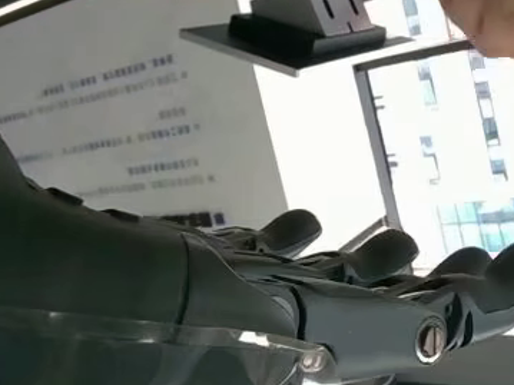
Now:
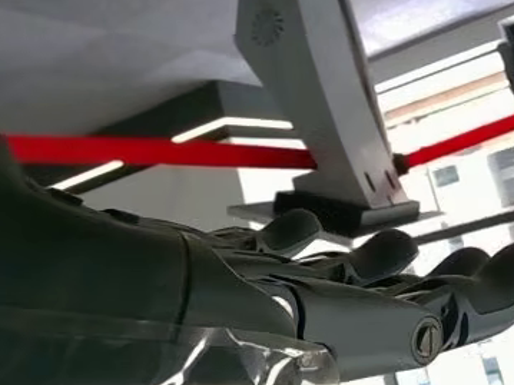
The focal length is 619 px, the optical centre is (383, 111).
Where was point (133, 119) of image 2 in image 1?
out of view
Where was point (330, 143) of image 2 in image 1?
out of view
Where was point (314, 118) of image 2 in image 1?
out of view
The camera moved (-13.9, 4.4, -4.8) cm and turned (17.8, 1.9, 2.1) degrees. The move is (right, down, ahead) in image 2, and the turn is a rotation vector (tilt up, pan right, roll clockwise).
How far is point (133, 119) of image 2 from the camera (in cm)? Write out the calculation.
In image 1: out of view, so can't triangulate
Estimated depth ≈ 386.7 cm
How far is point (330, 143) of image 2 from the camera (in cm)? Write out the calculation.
In image 1: out of view, so can't triangulate
Estimated depth ≈ 141.5 cm
